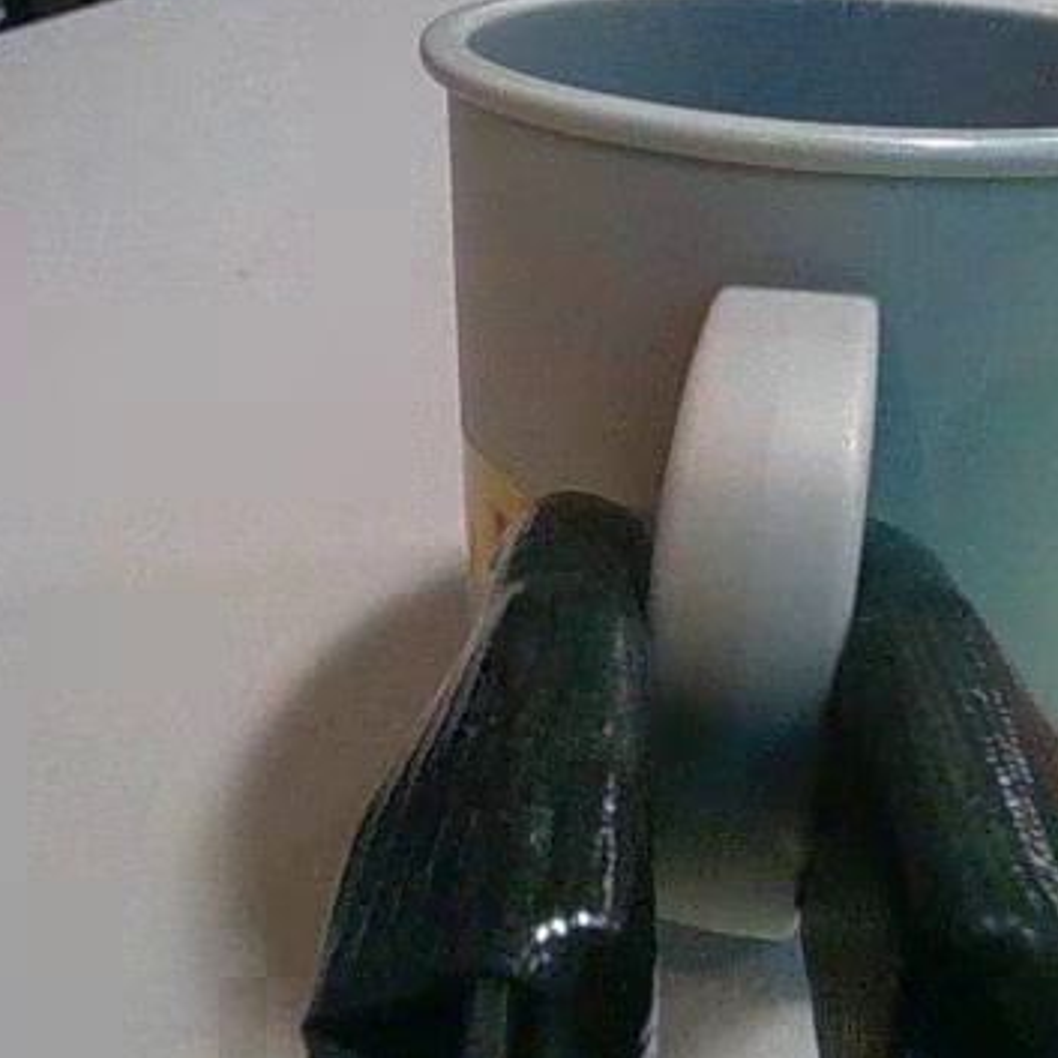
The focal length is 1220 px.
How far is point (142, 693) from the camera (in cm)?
16.8
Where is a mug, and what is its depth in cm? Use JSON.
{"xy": [843, 304], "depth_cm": 9.0}
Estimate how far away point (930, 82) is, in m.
0.156
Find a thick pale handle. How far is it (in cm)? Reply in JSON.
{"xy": [759, 585], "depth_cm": 7.1}
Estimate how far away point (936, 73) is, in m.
0.155
